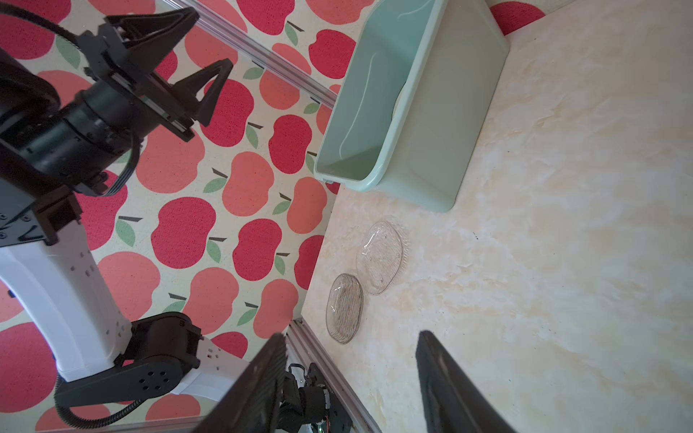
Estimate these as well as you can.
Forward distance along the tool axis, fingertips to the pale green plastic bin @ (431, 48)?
About 31.5 cm
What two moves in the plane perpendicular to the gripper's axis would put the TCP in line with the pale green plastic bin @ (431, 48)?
Right 11.3 cm / up 11.8 cm
